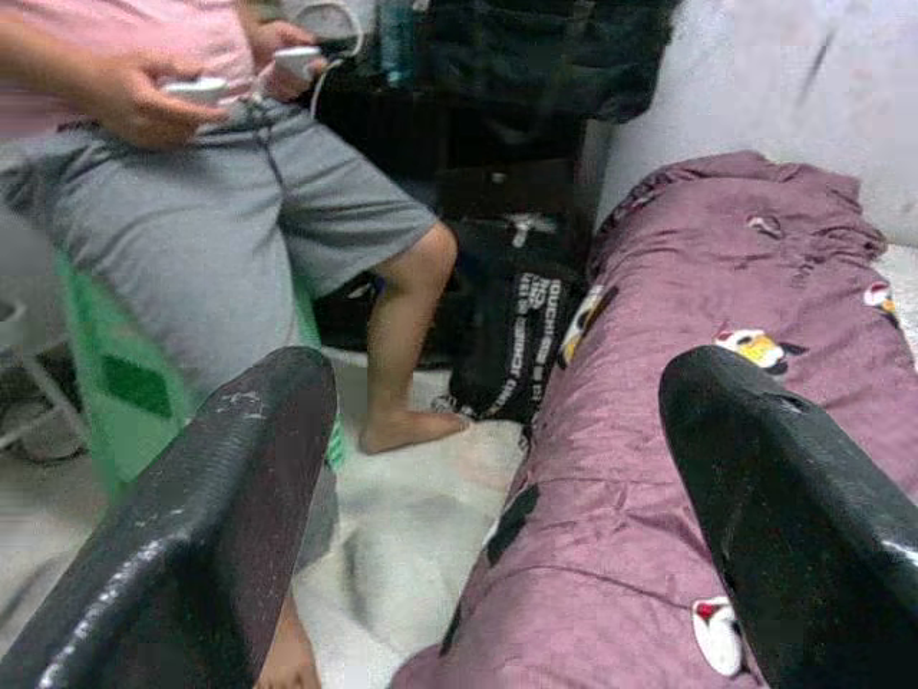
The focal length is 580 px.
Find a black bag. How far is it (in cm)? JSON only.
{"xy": [521, 269], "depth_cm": 117.9}
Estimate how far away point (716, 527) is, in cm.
8.5
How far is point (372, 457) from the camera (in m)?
1.19
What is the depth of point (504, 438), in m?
1.27
